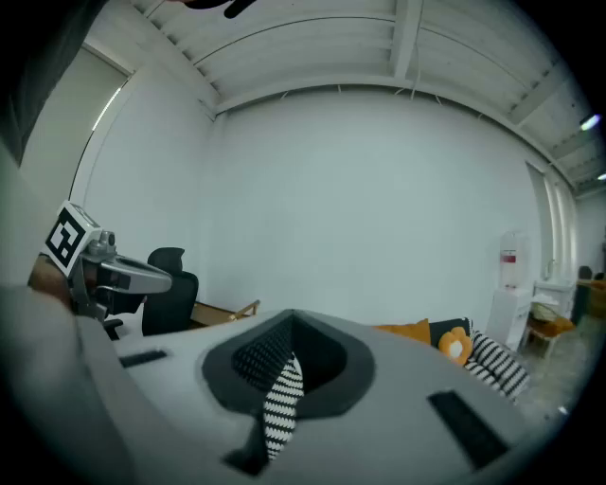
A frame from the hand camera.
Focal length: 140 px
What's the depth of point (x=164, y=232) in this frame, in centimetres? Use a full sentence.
The camera is separated from point (x=164, y=232) by 94.7 centimetres.
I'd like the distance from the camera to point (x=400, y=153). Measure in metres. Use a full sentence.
The range from the camera to point (x=400, y=153) is 0.915 metres.
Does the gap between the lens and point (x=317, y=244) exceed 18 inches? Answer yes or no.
Yes.
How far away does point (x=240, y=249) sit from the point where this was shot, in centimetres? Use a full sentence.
The z-distance from the camera to point (x=240, y=249) is 114.2 centimetres.
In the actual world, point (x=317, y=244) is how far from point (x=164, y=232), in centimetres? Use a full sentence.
The segment joining point (x=317, y=244) and point (x=164, y=232) has a length of 126.4 centimetres.
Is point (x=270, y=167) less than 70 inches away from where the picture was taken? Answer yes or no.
Yes.
